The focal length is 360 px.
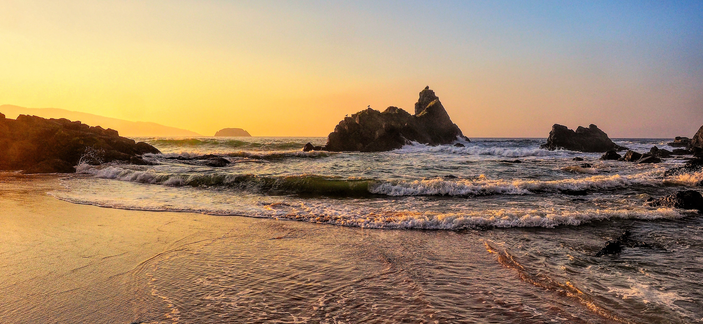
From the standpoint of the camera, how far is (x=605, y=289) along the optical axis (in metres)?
4.32

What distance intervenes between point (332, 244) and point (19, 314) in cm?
414

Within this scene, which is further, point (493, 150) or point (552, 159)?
point (493, 150)

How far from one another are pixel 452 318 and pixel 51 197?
12689 millimetres

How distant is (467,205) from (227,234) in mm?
6993

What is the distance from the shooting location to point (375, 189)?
1387 centimetres

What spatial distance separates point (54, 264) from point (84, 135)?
21.7 meters

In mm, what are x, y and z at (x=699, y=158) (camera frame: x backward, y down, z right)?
(-20388, -211, 19991)

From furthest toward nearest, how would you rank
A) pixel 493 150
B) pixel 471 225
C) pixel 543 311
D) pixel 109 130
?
pixel 493 150 → pixel 109 130 → pixel 471 225 → pixel 543 311

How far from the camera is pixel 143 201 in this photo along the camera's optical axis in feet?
34.7

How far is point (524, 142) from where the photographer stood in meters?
77.6

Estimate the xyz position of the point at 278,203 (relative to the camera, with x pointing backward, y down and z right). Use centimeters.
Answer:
(-1117, 129, -230)

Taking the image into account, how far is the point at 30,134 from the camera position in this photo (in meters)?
21.5

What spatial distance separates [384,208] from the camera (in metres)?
10.2

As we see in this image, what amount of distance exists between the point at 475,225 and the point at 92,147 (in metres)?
23.3

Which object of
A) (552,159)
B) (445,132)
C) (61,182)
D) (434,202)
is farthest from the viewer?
(445,132)

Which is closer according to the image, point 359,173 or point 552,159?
point 359,173

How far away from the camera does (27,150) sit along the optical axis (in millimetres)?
20956

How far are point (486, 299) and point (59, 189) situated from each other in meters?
15.0

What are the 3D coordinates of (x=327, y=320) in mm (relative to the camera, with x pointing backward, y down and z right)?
(-3448, 1538, -232)

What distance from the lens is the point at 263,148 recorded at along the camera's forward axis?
53.6m

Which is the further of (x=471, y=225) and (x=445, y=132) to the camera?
(x=445, y=132)

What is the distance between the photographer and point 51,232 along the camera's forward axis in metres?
6.73
